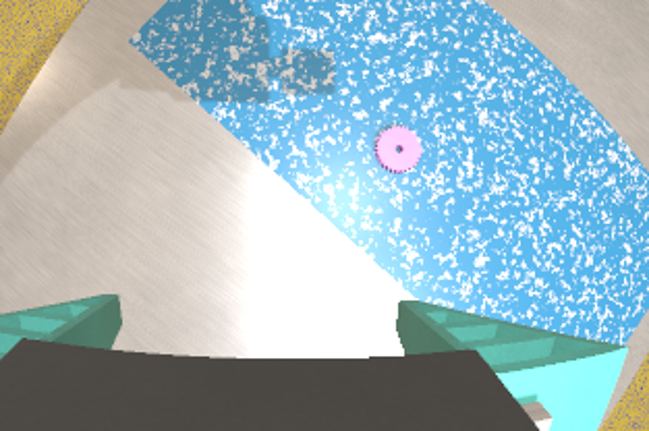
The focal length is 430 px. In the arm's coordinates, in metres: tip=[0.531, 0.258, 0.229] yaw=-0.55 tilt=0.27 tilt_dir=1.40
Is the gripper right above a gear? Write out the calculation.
Gear: at (403, 144)
Going straight down, the gripper lands at: (300, 248)
Error right in the picture ~ 0.091 m
Error up in the picture ~ 0.092 m
Picture right, in the arm's axes = (cos(yaw), sin(yaw)) = (cos(-0.55), sin(-0.55)) = (0.853, -0.523)
Picture up, in the arm's axes = (-sin(yaw), cos(yaw)) = (0.523, 0.853)
Move = error right * picture right + error up * picture up = 0.091 * (0.853, -0.523) + 0.092 * (0.523, 0.853) = (0.126, 0.031) m
New position = tip + move = (0.531, 0.258) + (0.126, 0.031) = (0.657, 0.289) m
Length of the move = sqrt(0.126**2 + 0.031**2) = 0.130 m
Lined up (within 0.02 m)? 0.130 >= 0.02, so no
